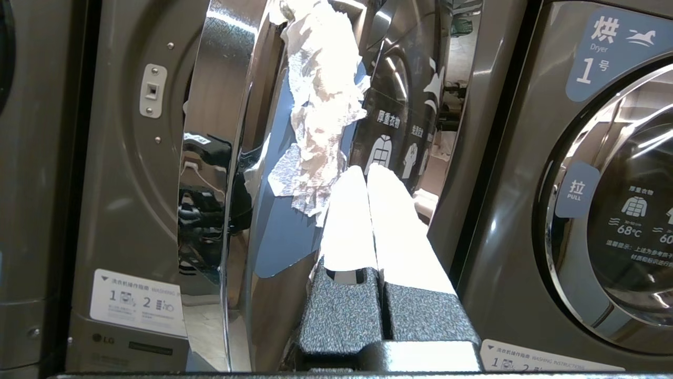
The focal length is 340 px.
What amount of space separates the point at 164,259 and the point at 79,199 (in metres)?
0.21

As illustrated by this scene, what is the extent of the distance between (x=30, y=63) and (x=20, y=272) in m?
0.35

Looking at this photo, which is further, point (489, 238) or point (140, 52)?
point (489, 238)

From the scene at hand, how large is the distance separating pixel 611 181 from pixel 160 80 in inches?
30.18

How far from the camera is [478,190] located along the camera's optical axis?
65.9cm

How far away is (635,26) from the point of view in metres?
0.55

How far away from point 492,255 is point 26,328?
84.5 cm

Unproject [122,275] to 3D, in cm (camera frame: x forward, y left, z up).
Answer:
(57.8, 36.5, -14.4)

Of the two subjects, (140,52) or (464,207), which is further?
(464,207)

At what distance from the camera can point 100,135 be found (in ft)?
1.81

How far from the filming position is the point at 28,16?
524 millimetres

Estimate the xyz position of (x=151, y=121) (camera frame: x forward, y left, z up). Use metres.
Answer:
(0.559, 0.304, 0.112)

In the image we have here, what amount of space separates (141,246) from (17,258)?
21.4cm

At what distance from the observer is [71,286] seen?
657 mm

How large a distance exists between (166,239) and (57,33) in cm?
36.7

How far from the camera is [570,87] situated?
22.33 inches

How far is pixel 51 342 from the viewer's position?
0.65m

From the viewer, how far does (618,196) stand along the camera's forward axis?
0.58m

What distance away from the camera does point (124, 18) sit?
53.0cm

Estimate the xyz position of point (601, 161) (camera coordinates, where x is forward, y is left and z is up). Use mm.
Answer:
(571, -440, 48)

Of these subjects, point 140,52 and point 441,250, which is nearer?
point 140,52
